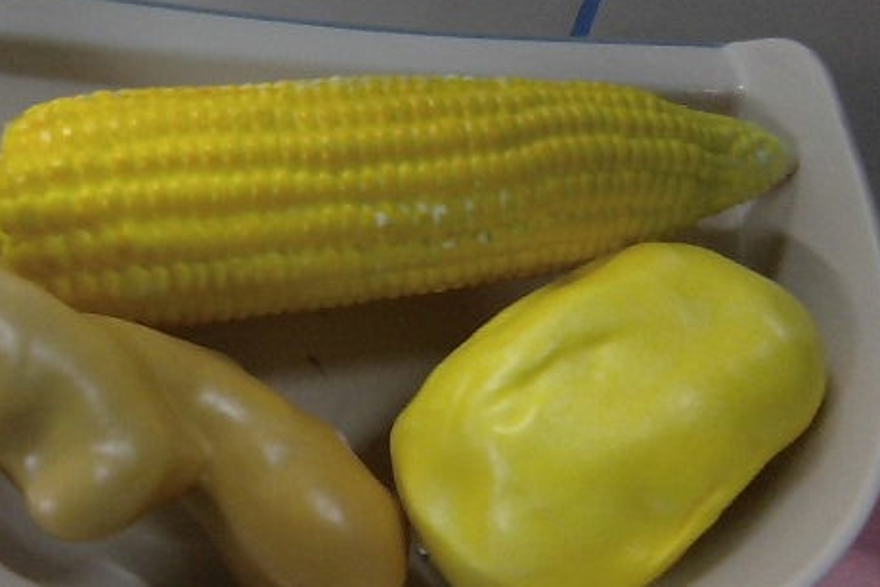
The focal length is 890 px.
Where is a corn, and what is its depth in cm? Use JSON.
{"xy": [211, 201], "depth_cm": 16.7}
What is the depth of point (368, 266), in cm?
17.7
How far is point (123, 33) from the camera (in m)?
0.220
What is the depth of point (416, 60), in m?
0.225
